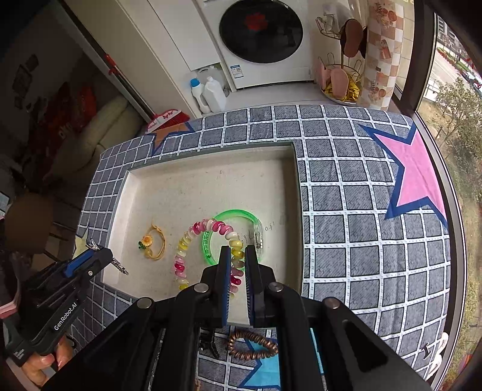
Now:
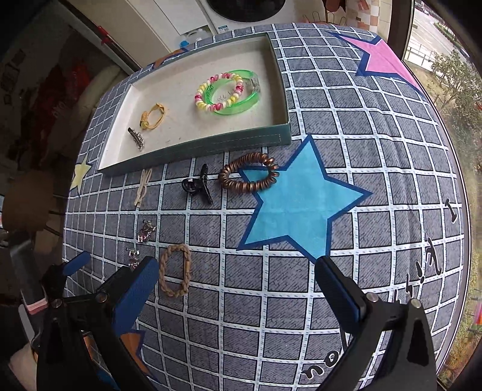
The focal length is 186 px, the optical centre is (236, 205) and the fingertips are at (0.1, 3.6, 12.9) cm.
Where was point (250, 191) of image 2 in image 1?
[252, 358]
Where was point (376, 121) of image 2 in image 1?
[386, 291]
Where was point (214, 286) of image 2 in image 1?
out of view
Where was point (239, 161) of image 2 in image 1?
[244, 334]
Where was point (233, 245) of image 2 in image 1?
[235, 384]
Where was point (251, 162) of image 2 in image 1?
[256, 342]
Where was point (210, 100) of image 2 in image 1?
[208, 249]
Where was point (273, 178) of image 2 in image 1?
[272, 354]
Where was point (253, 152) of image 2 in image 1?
[258, 335]
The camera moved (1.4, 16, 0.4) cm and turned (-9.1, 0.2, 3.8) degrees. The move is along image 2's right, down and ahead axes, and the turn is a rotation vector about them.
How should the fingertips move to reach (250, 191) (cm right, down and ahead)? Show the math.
Match in image 1: (252, 358)
Lens distortion: too large to triangulate
Estimated depth ≈ 17.6 cm
Right of the camera = (x − centre x) × depth ÷ focal length = (250 − 236) × 17.6 ÷ 186 = 1.3 cm
Down from the camera = (y − centre y) × depth ÷ focal length = (191 − 205) × 17.6 ÷ 186 = -1.3 cm
Offset = (right, down, depth) − fingertips = (1.3, -1.3, 17.6) − (0.1, 3.6, 12.9) = (1.2, -4.9, 4.7) cm
Would closing now pinch that exact spot? no
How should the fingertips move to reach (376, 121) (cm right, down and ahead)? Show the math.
Match in image 1: (386, 291)
Lens distortion: too large to triangulate
Estimated depth ≈ 15.3 cm
Right of the camera ≈ 16.4 cm
Down from the camera ≈ -9.8 cm
Offset = (right, down, depth) − fingertips = (16.4, -9.8, 15.3) − (0.1, 3.6, 12.9) = (16.3, -13.4, 2.4) cm
Would closing now pinch that exact spot? no
